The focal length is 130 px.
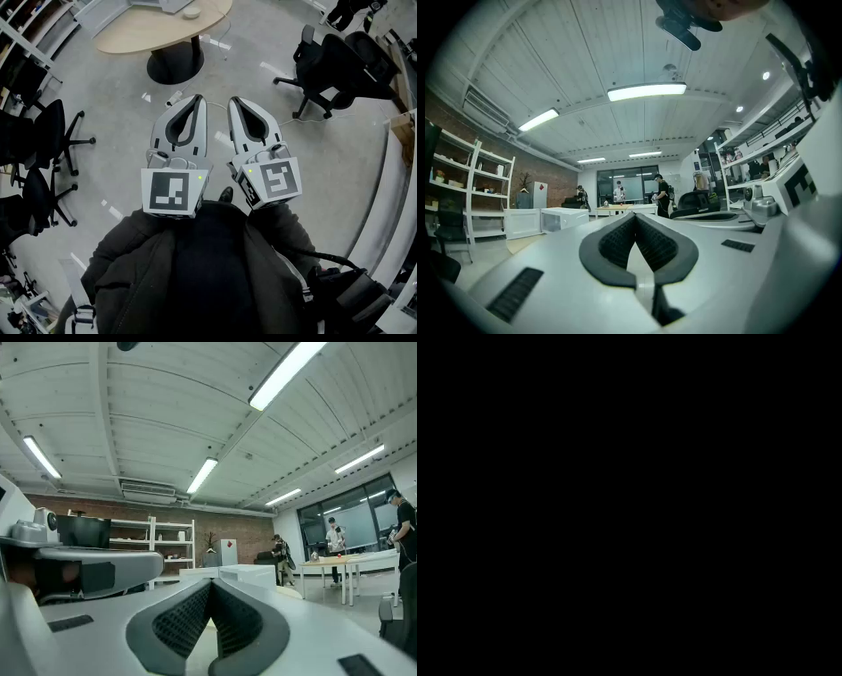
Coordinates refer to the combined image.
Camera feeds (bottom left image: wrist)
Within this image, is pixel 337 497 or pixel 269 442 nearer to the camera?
pixel 269 442

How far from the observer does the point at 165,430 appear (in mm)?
1864

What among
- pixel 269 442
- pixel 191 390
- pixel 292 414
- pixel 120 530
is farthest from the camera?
pixel 120 530

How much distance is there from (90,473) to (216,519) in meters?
3.739

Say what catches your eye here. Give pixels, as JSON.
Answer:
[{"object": "distant table", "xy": [349, 557]}]

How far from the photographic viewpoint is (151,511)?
12.046 feet

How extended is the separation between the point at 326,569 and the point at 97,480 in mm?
7181

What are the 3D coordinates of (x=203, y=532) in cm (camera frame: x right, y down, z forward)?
(-15.5, 72.9, 411.8)

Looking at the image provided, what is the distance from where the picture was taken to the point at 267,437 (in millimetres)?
2038

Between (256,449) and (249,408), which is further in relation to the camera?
(256,449)

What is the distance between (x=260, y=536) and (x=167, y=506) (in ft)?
11.916

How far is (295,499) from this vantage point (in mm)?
4672

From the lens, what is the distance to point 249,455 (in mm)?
2469

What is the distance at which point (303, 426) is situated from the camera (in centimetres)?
170.8

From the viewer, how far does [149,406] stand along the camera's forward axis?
145.6cm

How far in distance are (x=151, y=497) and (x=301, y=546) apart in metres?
5.317

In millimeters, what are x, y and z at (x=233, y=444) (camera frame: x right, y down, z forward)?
(372, -969, 1901)

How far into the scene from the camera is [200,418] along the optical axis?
1714 mm
